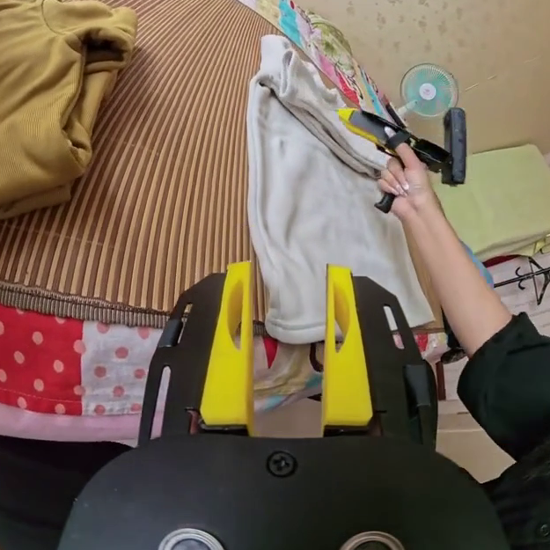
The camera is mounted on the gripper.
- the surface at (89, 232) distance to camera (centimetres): 15
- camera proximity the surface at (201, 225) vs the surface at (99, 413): surface at (99, 413)
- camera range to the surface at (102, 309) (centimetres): 15
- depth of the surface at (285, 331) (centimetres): 23
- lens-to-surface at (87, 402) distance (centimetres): 14
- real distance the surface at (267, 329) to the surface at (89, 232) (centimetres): 17
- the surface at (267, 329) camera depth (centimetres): 23
